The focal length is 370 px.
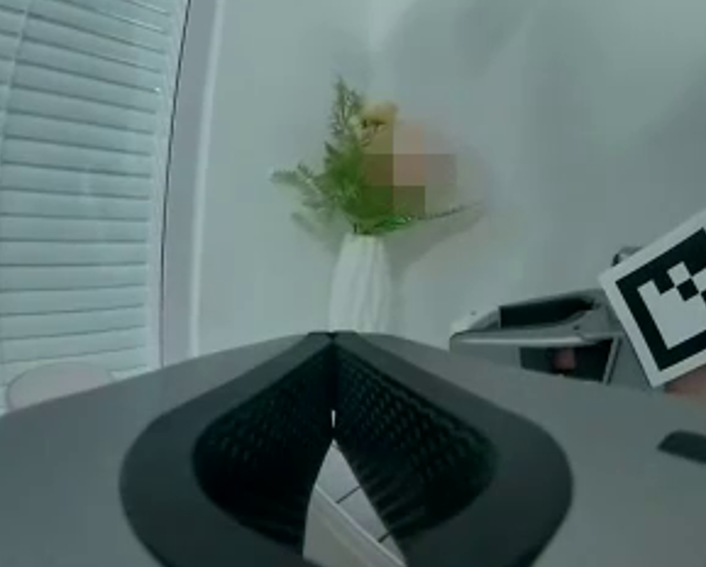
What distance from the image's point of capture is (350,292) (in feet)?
1.37

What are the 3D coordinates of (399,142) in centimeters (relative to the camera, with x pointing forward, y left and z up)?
(34.6, -4.8, 13.7)

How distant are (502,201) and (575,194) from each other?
0.281ft

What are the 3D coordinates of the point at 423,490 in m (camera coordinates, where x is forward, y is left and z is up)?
(0.087, -0.016, -0.049)

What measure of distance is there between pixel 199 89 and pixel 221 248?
0.17m

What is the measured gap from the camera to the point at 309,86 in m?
0.41

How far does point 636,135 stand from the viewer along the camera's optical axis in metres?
0.31

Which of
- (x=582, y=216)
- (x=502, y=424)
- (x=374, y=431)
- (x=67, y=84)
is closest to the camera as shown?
(x=502, y=424)

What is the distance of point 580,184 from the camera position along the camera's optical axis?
0.36 meters

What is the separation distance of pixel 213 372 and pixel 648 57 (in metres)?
0.46

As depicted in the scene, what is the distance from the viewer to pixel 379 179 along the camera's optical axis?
0.38 m

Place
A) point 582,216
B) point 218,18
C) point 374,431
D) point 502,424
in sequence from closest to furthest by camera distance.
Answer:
point 502,424 → point 374,431 → point 218,18 → point 582,216

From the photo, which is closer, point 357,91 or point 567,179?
point 567,179

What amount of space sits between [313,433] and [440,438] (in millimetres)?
44

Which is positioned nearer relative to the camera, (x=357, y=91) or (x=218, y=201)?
(x=218, y=201)

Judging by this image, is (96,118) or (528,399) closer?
(528,399)

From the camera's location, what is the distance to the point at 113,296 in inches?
13.39

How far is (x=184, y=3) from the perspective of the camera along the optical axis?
28.0cm

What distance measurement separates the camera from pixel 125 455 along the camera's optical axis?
0.06 metres

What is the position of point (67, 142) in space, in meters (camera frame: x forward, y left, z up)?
(0.265, 0.263, 0.111)

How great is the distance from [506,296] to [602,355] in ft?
0.81

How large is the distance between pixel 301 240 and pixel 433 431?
1.304 feet

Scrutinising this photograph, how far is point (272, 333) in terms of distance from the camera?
0.46 m
